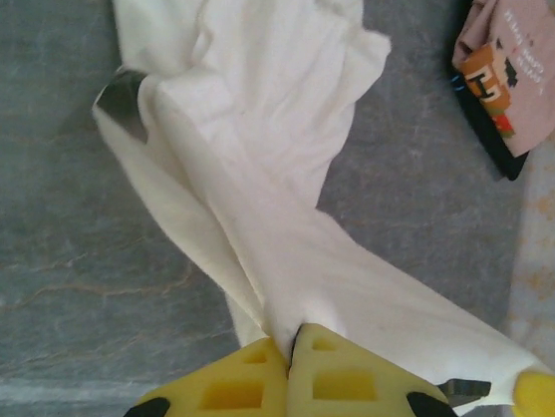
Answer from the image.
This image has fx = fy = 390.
> Which is farther away in this picture, point x=239, y=77 or point x=538, y=36? Answer in a sentence.
I'd go with point x=538, y=36.
> Point x=39, y=278 or point x=297, y=129, farther from camera? Answer in a sentence.
Point x=297, y=129 is the farther one.
> How far from the camera would you say point x=330, y=10 is? Tell me briefly.
Around 355 mm.
> Range to point x=346, y=126? Tell me briefly.
376 mm.
> How far away from the viewer does point x=335, y=351 sit? Tell me briefly.
80 mm, roughly.
> How far do you reckon point x=297, y=129 is from point x=538, y=36? Tell me briefly.
roughly 451 mm
